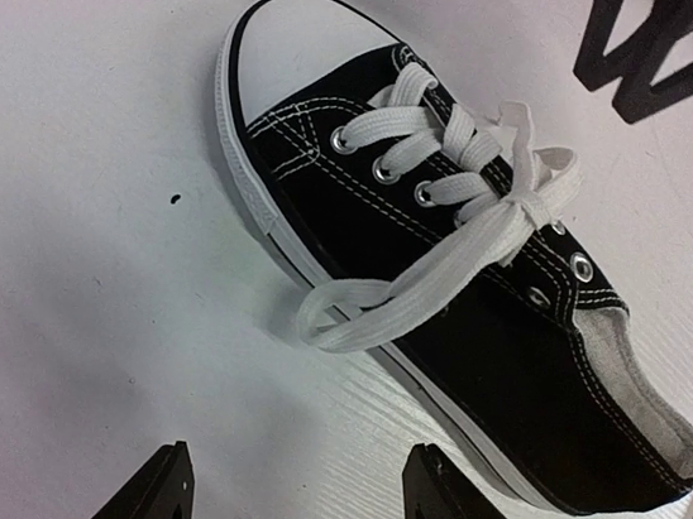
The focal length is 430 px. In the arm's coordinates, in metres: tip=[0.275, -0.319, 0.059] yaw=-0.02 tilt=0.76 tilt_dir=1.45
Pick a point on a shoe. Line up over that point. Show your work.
Shoe: at (439, 254)
Where the gripper would land: (290, 434)
Offset right in the image ≈ 0.036 m
Offset up in the image ≈ 0.054 m
Image right, in the arm's axes = (cos(yaw), sin(yaw)) = (cos(-0.02), sin(-0.02)) = (1.000, -0.020)
Image up, in the arm's axes = (-sin(yaw), cos(yaw)) = (0.020, 1.000)
Move = offset right × image right + offset up × image up = 0.036 × (1.000, -0.020) + 0.054 × (0.020, 1.000) = (0.037, 0.053) m
Target = tip + move = (0.275, -0.319) + (0.037, 0.053) = (0.312, -0.266) m
Distance to move = √(0.037² + 0.053²) = 0.065 m
Lined up before the move (within 0.02 m)? 0.065 ≥ 0.02, so no
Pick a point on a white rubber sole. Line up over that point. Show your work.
White rubber sole: at (487, 459)
Where the gripper would land: (290, 434)
Offset right in the image ≈ 0.071 m
Offset up in the image ≈ -0.013 m
Image right, in the arm's axes = (cos(yaw), sin(yaw)) = (cos(-0.02), sin(-0.02)) = (1.000, -0.020)
Image up, in the arm's axes = (-sin(yaw), cos(yaw)) = (0.020, 1.000)
Move = offset right × image right + offset up × image up = 0.071 × (1.000, -0.020) + (-0.013) × (0.020, 1.000) = (0.071, -0.014) m
Target = tip + move = (0.275, -0.319) + (0.071, -0.014) = (0.346, -0.333) m
Distance to move = √(0.071² + (-0.014)²) = 0.072 m
Lined up before the move (within 0.02 m)? 0.072 ≥ 0.02, so no
